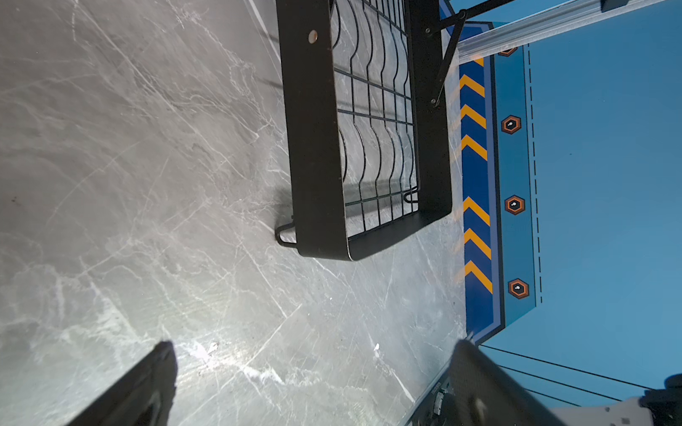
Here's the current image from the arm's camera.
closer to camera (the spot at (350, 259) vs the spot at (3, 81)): The spot at (3, 81)
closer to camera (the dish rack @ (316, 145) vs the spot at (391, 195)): The dish rack @ (316, 145)
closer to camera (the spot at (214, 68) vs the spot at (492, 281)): The spot at (214, 68)
